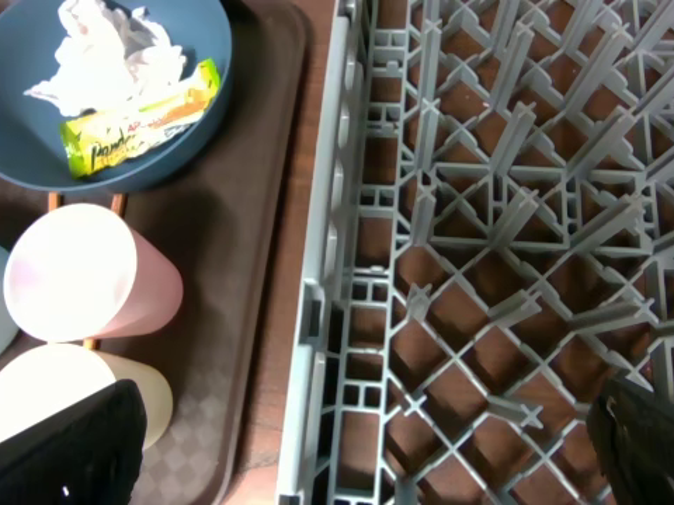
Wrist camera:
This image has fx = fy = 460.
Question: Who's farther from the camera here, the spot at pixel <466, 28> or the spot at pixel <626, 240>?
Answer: The spot at pixel <466, 28>.

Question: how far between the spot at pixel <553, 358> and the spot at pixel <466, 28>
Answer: 25.5 cm.

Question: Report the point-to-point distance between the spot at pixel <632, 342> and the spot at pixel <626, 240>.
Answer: 6.8 cm.

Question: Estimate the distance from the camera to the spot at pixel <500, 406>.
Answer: 25.6 cm.

